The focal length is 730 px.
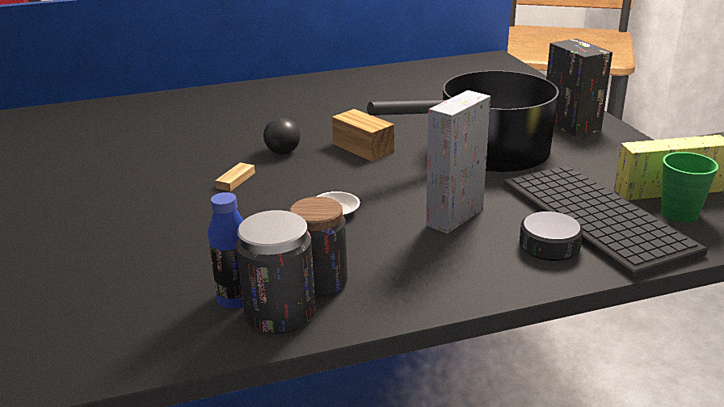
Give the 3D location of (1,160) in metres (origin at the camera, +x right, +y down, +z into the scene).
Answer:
(-0.662, -0.079, 1.348)

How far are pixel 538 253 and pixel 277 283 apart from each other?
0.379 metres

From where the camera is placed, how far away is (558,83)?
4.561 ft

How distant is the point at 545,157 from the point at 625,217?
9.40 inches

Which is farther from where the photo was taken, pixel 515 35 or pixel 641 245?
pixel 515 35

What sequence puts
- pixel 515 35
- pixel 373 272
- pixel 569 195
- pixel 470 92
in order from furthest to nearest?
pixel 515 35 → pixel 569 195 → pixel 470 92 → pixel 373 272

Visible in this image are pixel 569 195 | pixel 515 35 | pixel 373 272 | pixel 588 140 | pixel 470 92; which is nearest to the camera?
pixel 373 272

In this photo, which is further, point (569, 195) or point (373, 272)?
point (569, 195)

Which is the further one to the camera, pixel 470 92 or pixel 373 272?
pixel 470 92

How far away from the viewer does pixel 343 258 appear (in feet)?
3.089

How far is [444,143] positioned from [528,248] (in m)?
0.186

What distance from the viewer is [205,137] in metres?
1.419

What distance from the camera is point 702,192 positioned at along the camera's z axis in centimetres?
106.6

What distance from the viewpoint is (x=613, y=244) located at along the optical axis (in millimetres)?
1015

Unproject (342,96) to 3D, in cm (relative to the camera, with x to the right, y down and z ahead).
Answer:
(-4.3, -23.3, 160.2)

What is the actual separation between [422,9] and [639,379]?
998mm

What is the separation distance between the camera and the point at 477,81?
1.380 metres

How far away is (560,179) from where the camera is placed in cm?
119.1

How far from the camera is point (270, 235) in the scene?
0.842m

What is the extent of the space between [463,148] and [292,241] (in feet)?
1.079

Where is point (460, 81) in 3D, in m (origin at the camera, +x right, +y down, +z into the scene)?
(0.182, -0.227, 1.360)

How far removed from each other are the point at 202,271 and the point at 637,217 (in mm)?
635

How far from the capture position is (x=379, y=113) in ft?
3.821
